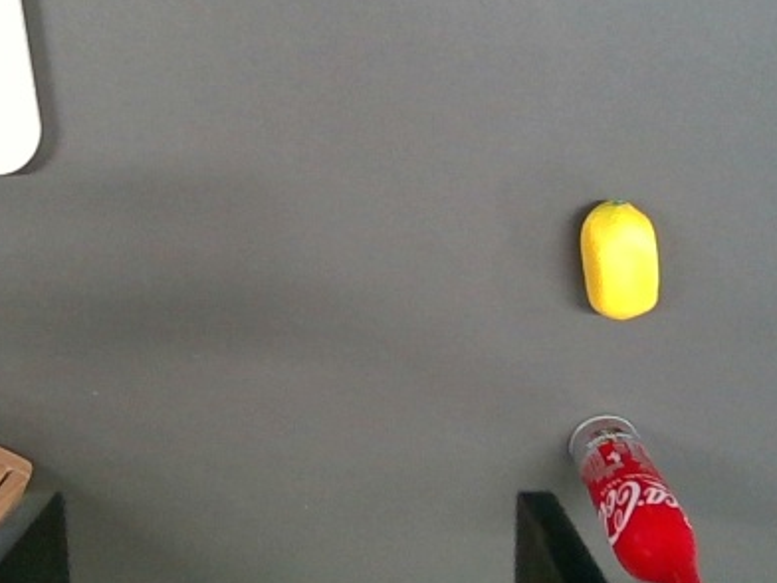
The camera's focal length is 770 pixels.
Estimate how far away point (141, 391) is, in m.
0.584
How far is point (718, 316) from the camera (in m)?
0.549
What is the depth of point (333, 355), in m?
0.569
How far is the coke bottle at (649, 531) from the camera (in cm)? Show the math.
Actual size ≈ 5.1 cm
Opposite edges: (612, 550), (685, 513)
Size in pixels = √((685 - 612)² + (550 - 513)²) = 82 px
Distance = focal length · actual size / size in pixels = 770 · 5.1 / 82 = 47.9 cm
